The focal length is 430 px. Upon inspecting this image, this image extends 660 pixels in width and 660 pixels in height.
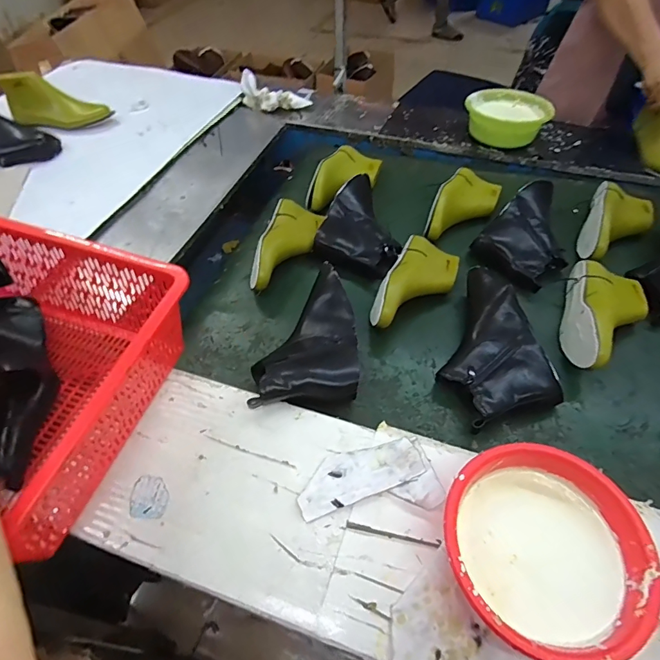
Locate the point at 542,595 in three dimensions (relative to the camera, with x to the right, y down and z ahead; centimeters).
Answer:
(20.6, 25.7, 41.5)

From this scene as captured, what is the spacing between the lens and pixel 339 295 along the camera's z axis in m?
0.67

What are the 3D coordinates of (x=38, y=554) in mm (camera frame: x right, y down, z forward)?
(-302, 233, 444)

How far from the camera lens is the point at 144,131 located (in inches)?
40.81

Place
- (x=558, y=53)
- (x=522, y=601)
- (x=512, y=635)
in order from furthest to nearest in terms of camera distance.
(x=558, y=53), (x=522, y=601), (x=512, y=635)

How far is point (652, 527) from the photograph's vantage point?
0.49 metres

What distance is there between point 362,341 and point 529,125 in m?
0.69

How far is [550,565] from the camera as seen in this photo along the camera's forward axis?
43.0 cm

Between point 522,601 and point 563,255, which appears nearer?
point 522,601

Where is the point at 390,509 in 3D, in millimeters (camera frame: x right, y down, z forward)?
(71, 210, 502)

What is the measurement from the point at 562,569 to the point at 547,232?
1.891 ft

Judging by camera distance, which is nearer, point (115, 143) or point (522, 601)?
point (522, 601)

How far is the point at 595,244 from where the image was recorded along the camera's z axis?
77.1 centimetres

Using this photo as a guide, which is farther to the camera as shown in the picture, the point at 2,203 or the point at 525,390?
the point at 2,203

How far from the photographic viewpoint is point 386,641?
0.43m

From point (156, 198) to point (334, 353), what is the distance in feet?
1.89

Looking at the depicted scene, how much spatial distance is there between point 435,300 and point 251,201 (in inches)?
28.07

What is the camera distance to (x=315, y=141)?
1.10 metres

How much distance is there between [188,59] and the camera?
233.9 centimetres

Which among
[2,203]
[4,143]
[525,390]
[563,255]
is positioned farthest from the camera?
[4,143]

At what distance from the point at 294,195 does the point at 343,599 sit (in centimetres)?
86.7

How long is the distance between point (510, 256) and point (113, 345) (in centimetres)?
68.3

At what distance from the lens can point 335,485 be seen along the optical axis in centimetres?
50.5
